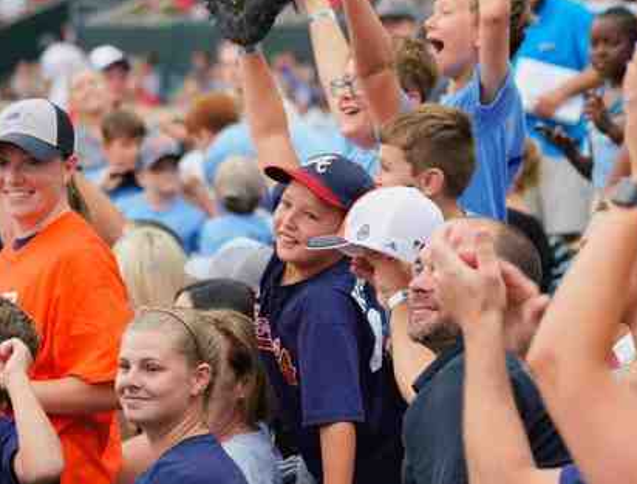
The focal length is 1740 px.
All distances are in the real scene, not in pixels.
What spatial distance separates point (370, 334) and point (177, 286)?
1.39 m

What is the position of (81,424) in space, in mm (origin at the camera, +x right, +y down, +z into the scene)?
(-610, 469, 4479)

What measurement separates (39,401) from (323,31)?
2.12 metres

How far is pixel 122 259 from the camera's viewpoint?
18.8 feet

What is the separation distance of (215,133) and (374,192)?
4.46 m

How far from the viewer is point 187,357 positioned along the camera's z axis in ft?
13.6

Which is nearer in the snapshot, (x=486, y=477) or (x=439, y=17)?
(x=486, y=477)

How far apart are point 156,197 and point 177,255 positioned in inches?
78.6

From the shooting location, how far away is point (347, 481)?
428 cm

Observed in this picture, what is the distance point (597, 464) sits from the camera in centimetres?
268

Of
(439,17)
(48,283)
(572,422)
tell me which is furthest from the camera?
(439,17)

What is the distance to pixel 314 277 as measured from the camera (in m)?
4.50

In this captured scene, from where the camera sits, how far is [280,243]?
178 inches

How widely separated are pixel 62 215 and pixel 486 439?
2037 mm

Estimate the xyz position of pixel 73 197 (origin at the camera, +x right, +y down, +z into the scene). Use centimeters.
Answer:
(-78, -14, 552)

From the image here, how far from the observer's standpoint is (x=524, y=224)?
19.8ft

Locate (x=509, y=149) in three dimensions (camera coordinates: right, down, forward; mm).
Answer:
(591, -287, 5393)

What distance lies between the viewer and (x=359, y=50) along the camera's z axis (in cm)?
517

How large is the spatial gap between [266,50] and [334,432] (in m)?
15.9

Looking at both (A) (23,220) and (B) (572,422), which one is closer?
(B) (572,422)

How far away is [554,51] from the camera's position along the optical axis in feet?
25.2

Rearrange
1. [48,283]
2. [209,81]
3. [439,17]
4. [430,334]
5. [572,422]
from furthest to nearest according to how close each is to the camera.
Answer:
[209,81]
[439,17]
[48,283]
[430,334]
[572,422]
